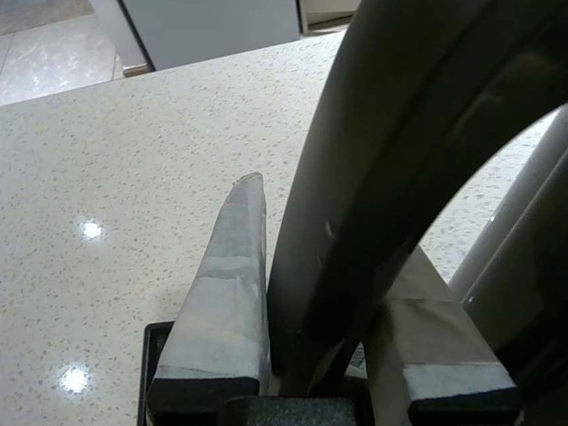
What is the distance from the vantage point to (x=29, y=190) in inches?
17.18

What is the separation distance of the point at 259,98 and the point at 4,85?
2.24 m

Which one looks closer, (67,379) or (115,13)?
(67,379)

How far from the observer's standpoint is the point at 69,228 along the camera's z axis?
401 mm

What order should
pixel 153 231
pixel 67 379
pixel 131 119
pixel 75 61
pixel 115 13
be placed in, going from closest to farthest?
pixel 67 379 < pixel 153 231 < pixel 131 119 < pixel 115 13 < pixel 75 61

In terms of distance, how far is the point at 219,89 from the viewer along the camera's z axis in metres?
0.48

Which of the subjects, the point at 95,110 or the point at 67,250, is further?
the point at 95,110

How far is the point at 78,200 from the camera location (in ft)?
1.38

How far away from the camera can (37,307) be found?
358 mm

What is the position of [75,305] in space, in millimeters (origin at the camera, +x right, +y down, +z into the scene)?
(-174, 78, 354)

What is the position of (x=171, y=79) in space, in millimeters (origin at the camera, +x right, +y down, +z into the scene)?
(-133, -157, 504)

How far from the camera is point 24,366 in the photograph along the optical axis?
329mm

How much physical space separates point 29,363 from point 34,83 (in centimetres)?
219.9

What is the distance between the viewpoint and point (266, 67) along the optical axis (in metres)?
0.49

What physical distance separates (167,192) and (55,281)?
0.414ft

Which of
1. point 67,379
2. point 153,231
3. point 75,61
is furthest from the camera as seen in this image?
point 75,61

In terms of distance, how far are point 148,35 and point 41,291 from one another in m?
1.53

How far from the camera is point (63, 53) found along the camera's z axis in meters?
2.19

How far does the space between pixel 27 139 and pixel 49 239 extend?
0.510 feet

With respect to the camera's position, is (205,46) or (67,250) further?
(205,46)

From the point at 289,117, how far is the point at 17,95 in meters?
2.15

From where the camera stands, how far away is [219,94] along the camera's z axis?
0.48m

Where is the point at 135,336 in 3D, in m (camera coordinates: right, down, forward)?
(-0.115, 0.096, 0.332)
